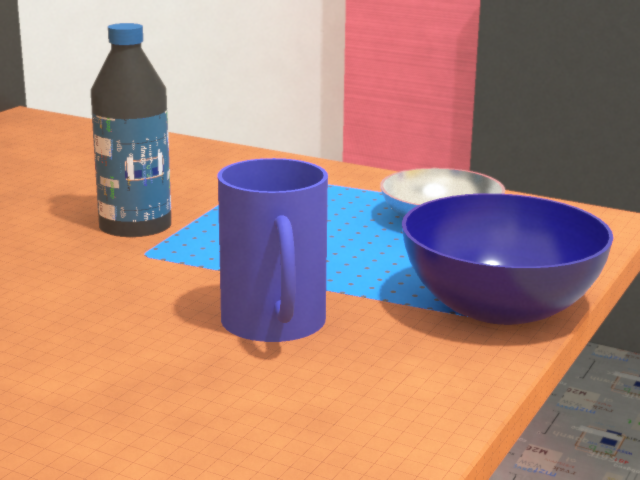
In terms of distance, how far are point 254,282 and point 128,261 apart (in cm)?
19.2

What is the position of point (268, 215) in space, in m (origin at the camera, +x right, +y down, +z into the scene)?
(-0.036, -0.017, 0.786)

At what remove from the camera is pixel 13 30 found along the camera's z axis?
4.557ft

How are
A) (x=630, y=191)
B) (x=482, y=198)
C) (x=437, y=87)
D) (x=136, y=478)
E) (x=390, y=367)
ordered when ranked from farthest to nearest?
1. (x=437, y=87)
2. (x=630, y=191)
3. (x=482, y=198)
4. (x=390, y=367)
5. (x=136, y=478)

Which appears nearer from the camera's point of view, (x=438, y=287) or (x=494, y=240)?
(x=438, y=287)

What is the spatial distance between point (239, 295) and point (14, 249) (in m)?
0.266

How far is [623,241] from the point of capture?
101.5 cm

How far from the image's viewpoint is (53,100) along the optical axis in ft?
10.262

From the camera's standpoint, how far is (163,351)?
2.643 ft

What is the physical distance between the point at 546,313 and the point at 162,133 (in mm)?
377

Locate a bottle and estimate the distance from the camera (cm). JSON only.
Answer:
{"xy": [130, 139], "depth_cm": 97.7}

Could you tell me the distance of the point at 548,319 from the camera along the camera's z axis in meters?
0.862

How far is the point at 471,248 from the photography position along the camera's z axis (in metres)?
0.929

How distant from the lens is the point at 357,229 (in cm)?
103.4

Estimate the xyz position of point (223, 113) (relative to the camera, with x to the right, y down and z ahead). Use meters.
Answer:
(-0.280, -0.367, 3.298)

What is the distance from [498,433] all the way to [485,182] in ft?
1.345

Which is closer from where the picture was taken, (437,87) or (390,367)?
(390,367)

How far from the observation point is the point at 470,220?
3.057ft
